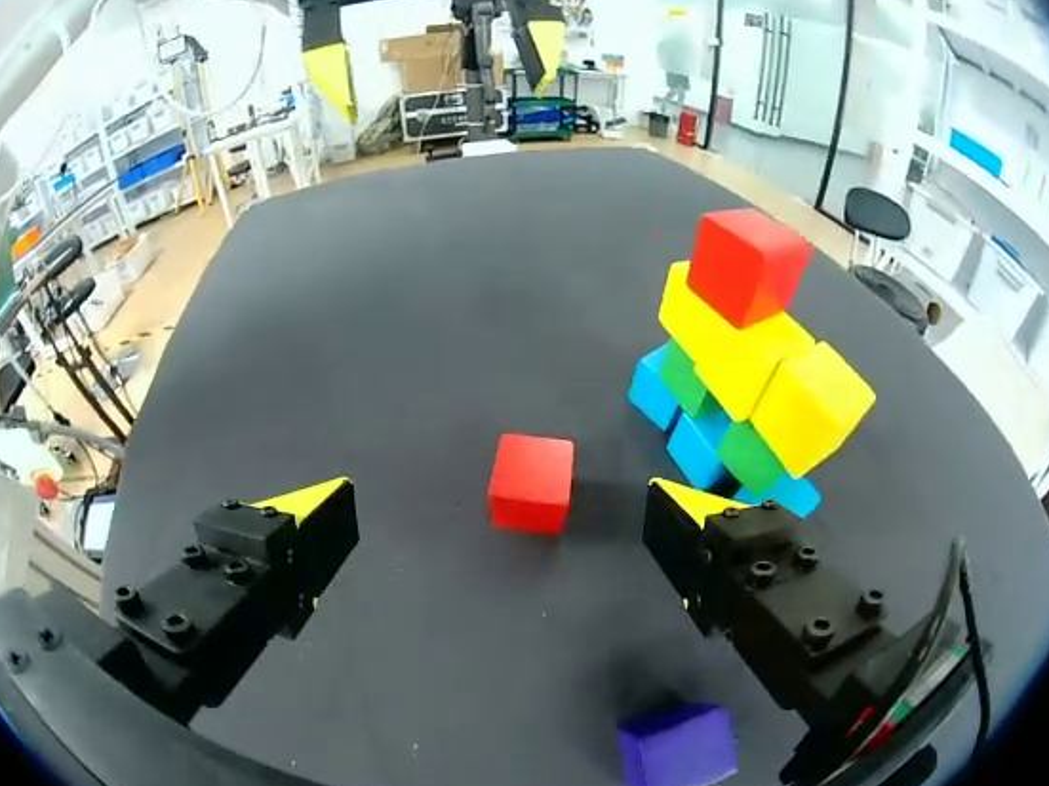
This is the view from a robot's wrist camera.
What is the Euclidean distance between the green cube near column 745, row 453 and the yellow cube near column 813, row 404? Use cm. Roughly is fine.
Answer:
~4 cm
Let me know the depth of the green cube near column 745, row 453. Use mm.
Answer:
I'd estimate 133 mm.
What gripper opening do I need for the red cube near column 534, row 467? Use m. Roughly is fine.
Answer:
Maybe 0.03 m.
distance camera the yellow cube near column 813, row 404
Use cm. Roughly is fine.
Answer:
Roughly 10 cm.
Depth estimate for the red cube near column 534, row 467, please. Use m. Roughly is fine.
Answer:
The camera is 0.15 m from the red cube near column 534, row 467.
